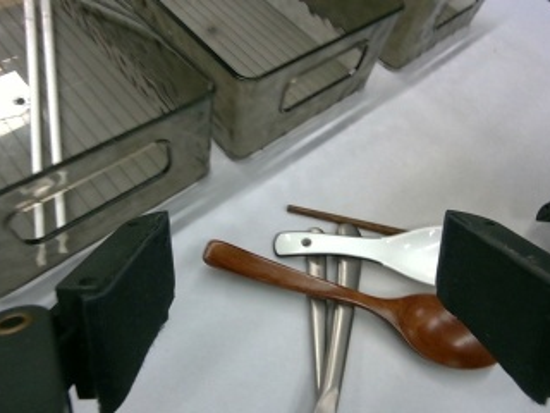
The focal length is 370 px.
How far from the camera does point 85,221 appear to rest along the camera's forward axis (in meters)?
0.198

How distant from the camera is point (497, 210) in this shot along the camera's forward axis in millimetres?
284

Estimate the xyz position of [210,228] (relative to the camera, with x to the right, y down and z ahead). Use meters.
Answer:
(-0.042, 0.014, 0.242)

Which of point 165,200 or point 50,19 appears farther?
point 50,19

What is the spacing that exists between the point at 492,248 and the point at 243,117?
177mm

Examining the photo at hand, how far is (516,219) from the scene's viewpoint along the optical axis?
283mm

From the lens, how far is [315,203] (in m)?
0.263

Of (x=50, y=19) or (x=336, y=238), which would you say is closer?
(x=336, y=238)

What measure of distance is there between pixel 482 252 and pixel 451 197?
22.1 cm

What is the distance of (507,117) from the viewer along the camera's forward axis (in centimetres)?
34.1

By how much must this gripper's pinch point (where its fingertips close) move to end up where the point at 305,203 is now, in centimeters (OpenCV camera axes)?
(1.1, -0.9, 14.8)

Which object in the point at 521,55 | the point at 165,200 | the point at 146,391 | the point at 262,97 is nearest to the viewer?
the point at 146,391

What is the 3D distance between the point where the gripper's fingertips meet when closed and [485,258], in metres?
0.049

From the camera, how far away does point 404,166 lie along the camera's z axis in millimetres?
293

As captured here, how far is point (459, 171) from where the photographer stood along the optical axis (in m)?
0.299

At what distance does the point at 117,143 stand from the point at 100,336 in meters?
0.127

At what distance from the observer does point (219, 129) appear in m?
0.257

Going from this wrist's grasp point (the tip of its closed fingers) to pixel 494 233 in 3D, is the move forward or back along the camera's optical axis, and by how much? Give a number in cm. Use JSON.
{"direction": "back", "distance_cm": 3.0}

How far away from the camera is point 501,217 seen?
0.281 metres

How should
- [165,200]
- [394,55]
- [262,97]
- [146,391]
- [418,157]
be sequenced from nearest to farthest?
1. [146,391]
2. [262,97]
3. [165,200]
4. [418,157]
5. [394,55]

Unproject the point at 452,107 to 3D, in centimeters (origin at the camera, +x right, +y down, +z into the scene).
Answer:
(16.1, -9.0, 33.6)

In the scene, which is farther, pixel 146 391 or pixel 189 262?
pixel 189 262

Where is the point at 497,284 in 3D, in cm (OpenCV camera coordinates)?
(4.7, 1.7, 7.8)

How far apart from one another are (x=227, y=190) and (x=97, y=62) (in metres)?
0.154

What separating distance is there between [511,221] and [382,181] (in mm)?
103

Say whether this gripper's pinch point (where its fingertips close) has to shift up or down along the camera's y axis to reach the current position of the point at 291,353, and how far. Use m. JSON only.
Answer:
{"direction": "down", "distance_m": 0.075}

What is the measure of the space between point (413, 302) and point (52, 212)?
0.222m
